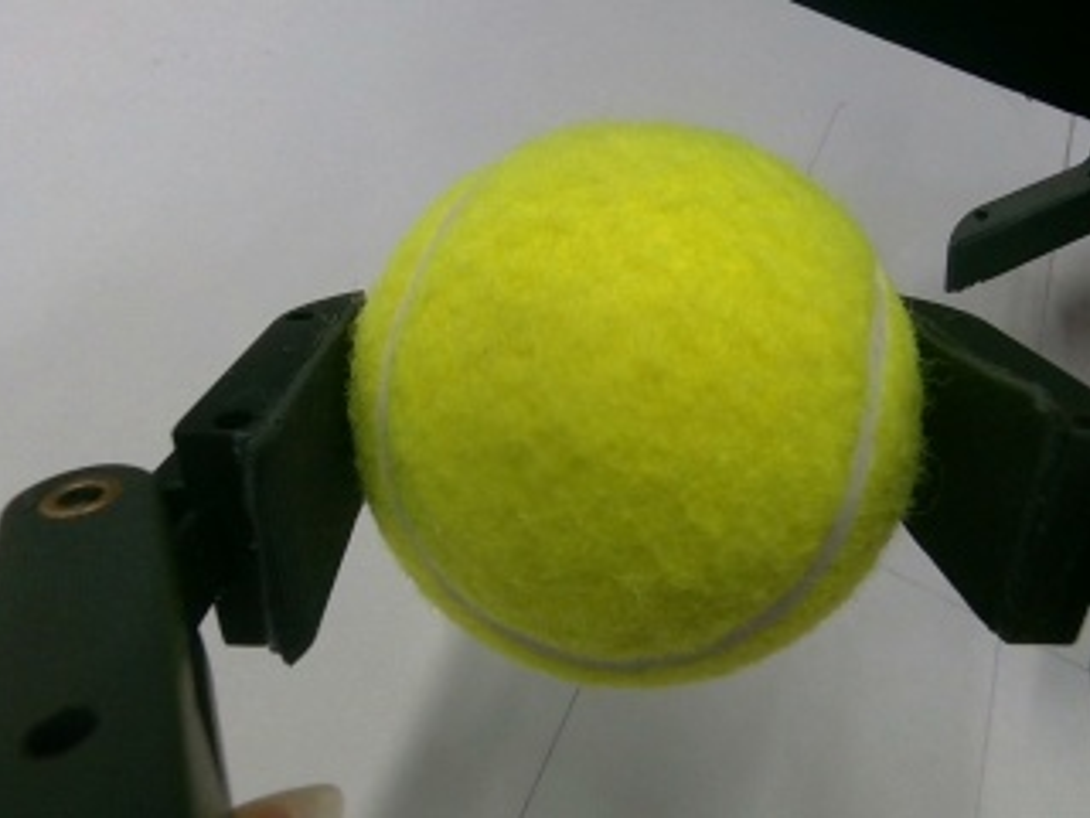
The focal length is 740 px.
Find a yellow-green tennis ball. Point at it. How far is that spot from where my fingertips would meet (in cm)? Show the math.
Where the fingertips would meet: pixel (604, 377), depth ≈ 10.8 cm
Yellow-green tennis ball: pixel (635, 366), depth ≈ 7.6 cm
Ahead = object depth - fingertip depth = 7.6 - 10.8 = -3.2 cm
Right of the fingertips ≈ 0.2 cm
Down from the fingertips ≈ 0.0 cm
Distance = sqrt(ahead^2 + right^2 + down^2) = sqrt((-3.2)^2 + 0.2^2 + 0.0^2) = 3.2 cm
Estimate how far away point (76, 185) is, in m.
0.21
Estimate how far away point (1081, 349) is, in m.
0.25
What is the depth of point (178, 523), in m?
0.07
